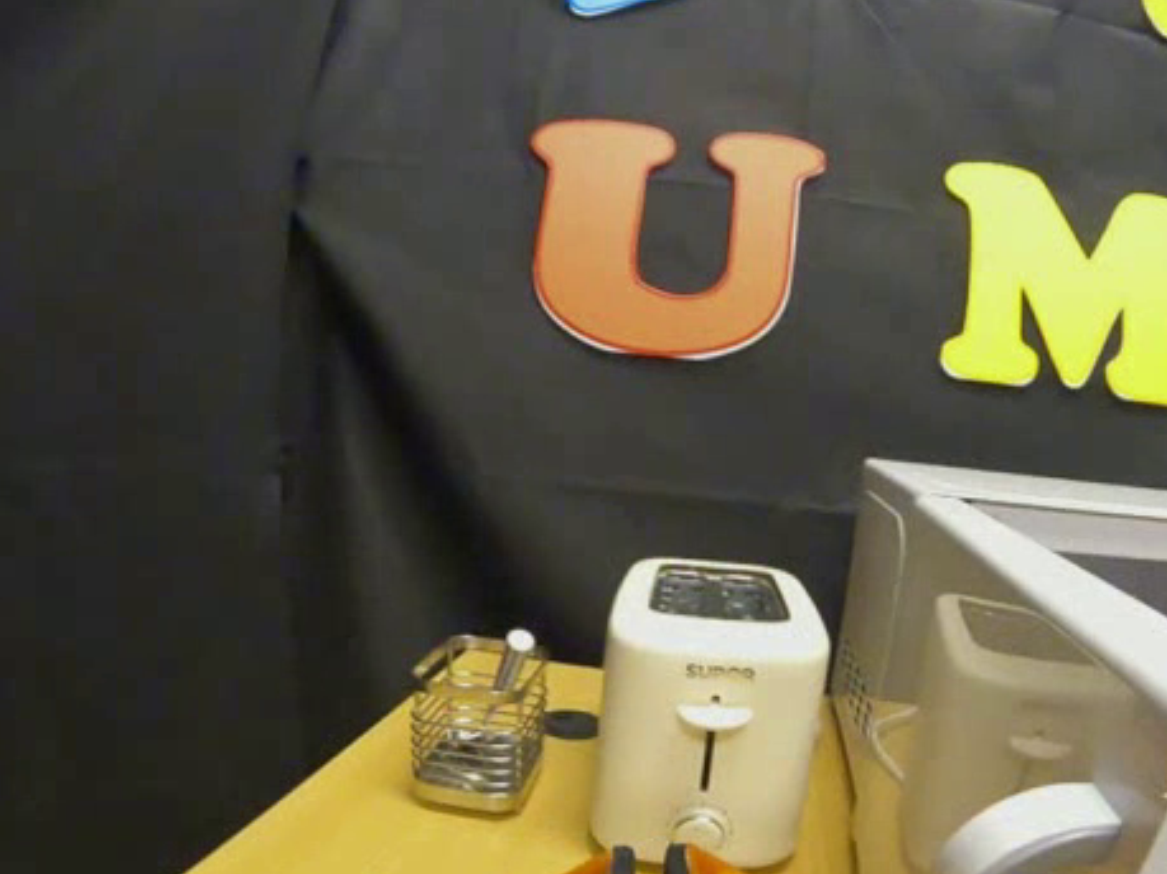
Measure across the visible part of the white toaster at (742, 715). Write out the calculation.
Actual span ≈ 11.2 cm
Edge pixels: (602, 702), (820, 723)
Span in pixels = sqrt((820 - 602)^2 + (723 - 702)^2) = 219 px
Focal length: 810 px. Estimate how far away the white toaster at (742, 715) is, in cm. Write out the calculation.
Distance from the camera = focal length * actual span / span in pixels = 810 * 11.2 / 219 = 41.4 cm
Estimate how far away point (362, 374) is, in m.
0.794
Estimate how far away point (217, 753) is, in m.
0.713
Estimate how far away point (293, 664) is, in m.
0.813
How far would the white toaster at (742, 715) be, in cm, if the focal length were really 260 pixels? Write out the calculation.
Distance from the camera = focal length * actual span / span in pixels = 260 * 11.2 / 219 = 13.3 cm
